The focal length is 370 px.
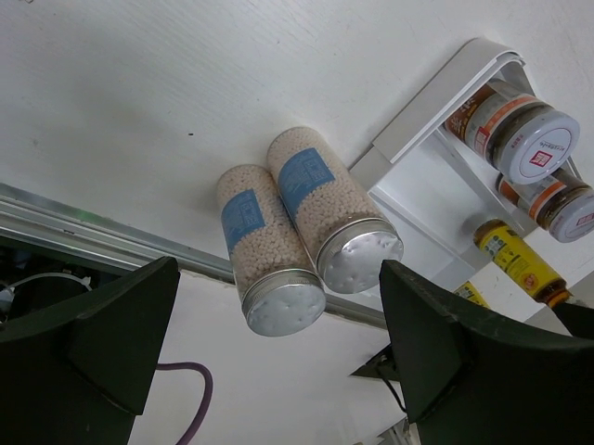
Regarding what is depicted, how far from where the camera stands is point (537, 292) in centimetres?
39.1

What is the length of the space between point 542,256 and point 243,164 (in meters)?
0.544

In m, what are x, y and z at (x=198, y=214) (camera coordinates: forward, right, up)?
(0.358, -0.090, 0.011)

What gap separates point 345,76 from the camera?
0.311 metres

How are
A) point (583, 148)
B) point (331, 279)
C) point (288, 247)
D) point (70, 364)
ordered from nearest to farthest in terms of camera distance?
point (70, 364)
point (331, 279)
point (288, 247)
point (583, 148)

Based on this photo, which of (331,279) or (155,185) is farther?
(155,185)

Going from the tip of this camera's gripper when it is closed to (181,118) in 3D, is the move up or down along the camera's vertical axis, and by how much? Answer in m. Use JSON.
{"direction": "up", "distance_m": 0.104}

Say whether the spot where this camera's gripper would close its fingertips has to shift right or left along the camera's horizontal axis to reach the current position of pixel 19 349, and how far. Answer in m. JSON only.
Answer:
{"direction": "left", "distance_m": 0.044}

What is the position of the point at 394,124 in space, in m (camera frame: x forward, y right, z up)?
(0.346, 0.100, 0.097)

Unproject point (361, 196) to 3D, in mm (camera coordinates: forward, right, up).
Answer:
(253, 50, 21)

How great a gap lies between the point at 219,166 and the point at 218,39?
10.7cm

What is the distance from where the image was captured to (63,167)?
0.292 metres

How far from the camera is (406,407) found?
11.7cm

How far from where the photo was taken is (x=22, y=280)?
327 millimetres

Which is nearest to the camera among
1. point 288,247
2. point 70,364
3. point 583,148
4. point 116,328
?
point 70,364

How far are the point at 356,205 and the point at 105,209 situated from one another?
0.228 meters

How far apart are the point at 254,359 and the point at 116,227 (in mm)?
301

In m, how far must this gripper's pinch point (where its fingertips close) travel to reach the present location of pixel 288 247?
0.108

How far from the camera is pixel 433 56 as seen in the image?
0.323m

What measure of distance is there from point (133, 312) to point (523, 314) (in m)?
0.823

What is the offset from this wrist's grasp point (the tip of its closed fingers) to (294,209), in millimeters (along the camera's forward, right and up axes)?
(126, 9, 30)

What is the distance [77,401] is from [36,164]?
0.878 feet

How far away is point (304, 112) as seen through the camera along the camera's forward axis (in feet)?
1.058

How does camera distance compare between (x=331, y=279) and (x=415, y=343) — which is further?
(x=331, y=279)

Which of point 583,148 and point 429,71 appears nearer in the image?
point 429,71

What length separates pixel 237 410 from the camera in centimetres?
63.4

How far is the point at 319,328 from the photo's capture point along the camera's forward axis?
21.24 inches
